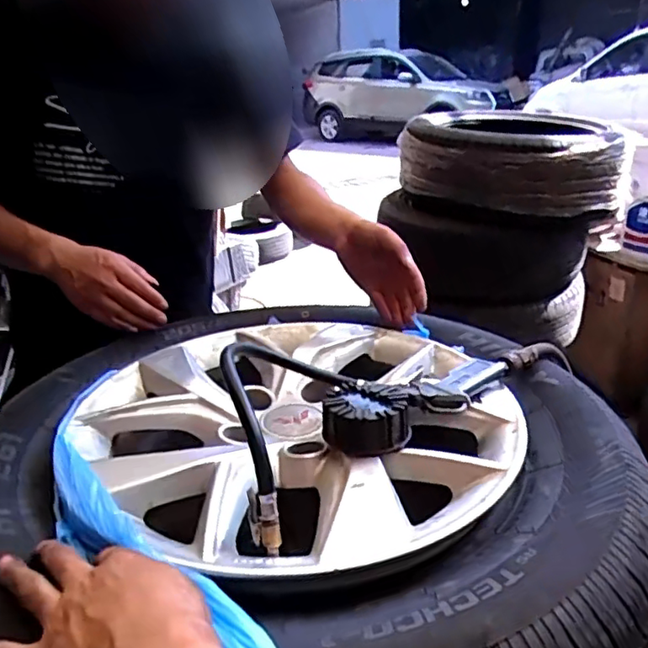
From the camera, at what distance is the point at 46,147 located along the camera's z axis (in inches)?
31.58

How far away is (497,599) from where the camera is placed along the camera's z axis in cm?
36.5

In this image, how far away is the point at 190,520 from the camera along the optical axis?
1.605 ft

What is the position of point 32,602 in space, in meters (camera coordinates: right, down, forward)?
(-0.172, 0.165, 0.351)

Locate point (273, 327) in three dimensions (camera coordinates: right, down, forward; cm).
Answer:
(-6.8, 0.5, 79.8)

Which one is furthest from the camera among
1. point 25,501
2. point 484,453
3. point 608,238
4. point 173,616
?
point 608,238

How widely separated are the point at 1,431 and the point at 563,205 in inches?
54.32

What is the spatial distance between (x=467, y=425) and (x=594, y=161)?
1171mm

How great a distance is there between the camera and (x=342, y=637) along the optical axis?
1.137ft

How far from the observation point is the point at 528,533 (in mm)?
434

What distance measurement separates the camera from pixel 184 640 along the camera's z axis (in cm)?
27.1

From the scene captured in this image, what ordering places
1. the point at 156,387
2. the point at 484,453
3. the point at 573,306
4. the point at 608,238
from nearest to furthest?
the point at 484,453 < the point at 156,387 < the point at 573,306 < the point at 608,238

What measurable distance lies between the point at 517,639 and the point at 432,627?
0.049 m

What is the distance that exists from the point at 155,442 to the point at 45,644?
0.284 m

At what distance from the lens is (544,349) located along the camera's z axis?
26.65 inches

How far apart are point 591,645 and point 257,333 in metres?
0.534

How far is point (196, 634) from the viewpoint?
10.87 inches

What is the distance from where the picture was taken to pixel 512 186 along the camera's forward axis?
148.1 cm

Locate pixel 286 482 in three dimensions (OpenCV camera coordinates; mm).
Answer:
(-33, 141, 529)

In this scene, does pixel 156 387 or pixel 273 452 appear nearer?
pixel 273 452

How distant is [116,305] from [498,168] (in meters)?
1.072

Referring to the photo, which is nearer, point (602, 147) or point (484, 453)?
point (484, 453)

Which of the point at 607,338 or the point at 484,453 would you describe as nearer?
the point at 484,453
